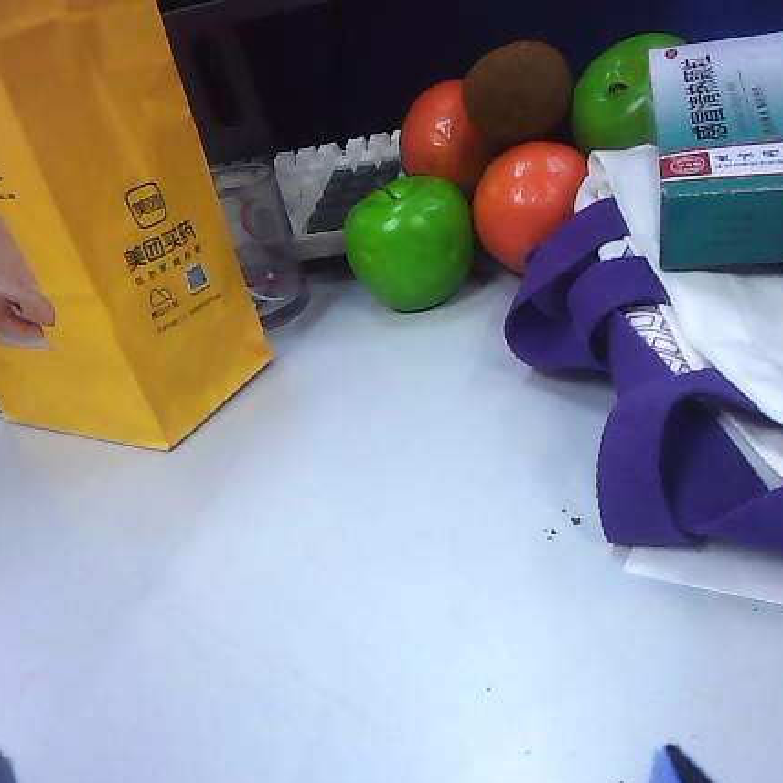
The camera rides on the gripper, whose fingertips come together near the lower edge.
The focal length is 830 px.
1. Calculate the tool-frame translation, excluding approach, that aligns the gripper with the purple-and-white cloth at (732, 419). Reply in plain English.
Move 0.113 meters right and 0.059 meters down.
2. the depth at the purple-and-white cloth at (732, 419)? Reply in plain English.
Its depth is about 0.279 meters.
